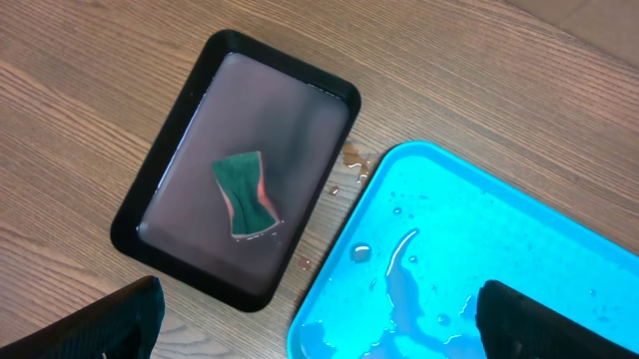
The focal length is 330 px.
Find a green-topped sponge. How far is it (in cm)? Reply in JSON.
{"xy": [238, 170], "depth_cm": 35.6}
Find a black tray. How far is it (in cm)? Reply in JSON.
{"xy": [227, 43], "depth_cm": 38.1}
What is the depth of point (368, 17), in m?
0.41
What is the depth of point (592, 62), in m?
0.41
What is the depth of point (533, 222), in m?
0.39
